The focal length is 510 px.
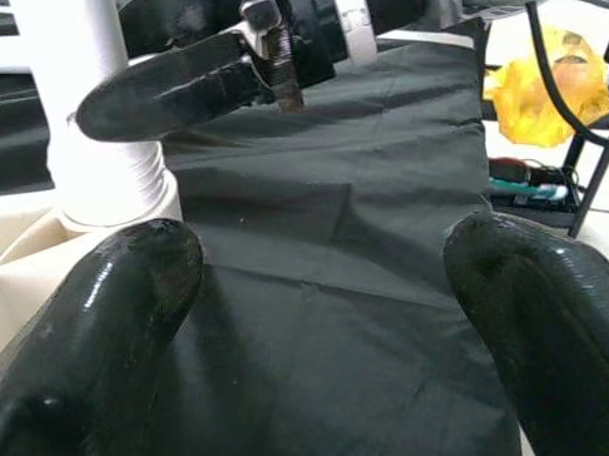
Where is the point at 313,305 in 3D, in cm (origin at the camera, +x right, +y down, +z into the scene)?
(0.5, 3.7, 24.6)

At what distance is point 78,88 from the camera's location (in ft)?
0.610

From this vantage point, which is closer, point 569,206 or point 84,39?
point 84,39

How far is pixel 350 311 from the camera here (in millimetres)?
242

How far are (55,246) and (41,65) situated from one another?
7.6 cm

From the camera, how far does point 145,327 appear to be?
0.073 m

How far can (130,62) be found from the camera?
214 millimetres

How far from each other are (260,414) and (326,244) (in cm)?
10.5

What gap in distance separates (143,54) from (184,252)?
0.495ft

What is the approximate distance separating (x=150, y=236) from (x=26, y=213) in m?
0.181

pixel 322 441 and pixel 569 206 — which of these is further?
pixel 569 206

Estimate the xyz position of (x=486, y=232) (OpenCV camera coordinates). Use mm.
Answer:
(31, 1, 88)

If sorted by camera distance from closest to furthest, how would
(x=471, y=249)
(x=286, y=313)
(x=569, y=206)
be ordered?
(x=471, y=249)
(x=286, y=313)
(x=569, y=206)

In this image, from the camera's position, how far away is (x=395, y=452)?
0.630 ft

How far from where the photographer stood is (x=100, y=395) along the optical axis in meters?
0.060

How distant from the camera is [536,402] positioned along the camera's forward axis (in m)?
0.075

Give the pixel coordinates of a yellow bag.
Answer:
(541,88)

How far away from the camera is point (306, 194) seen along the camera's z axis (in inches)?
12.58
